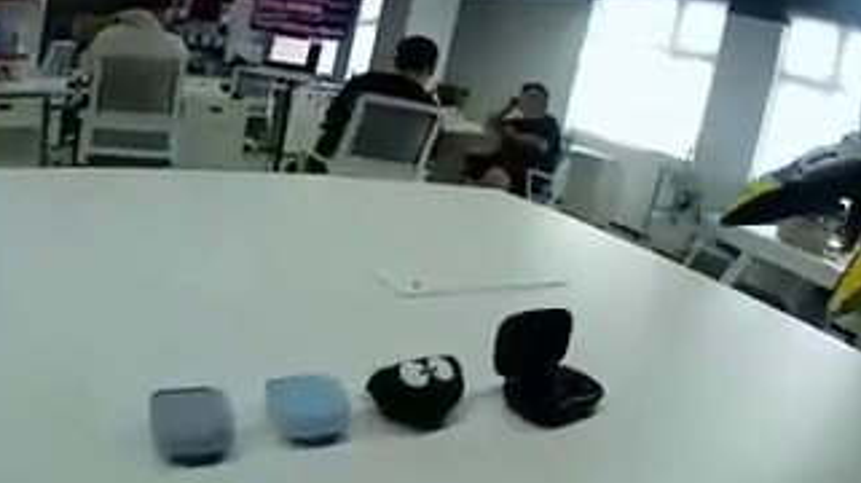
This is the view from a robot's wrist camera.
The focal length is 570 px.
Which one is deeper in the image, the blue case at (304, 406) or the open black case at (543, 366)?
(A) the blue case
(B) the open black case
B
